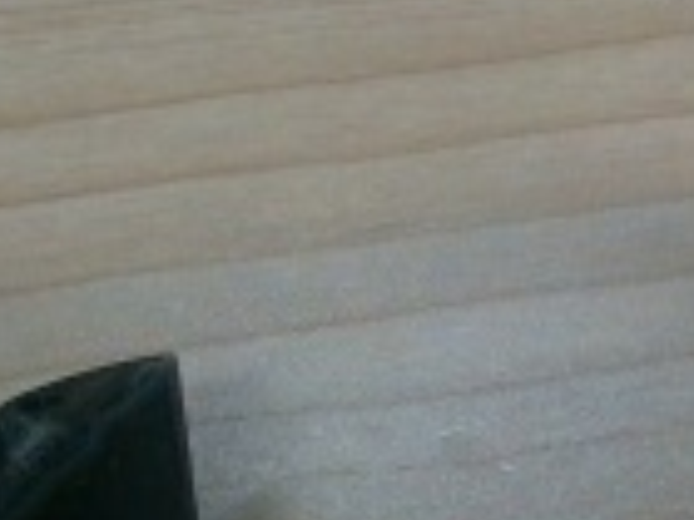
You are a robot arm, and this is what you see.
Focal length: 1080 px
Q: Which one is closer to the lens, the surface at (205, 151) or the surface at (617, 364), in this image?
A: the surface at (617, 364)
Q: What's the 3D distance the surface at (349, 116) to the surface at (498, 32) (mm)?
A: 20 mm
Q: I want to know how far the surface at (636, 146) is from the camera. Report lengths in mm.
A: 118 mm
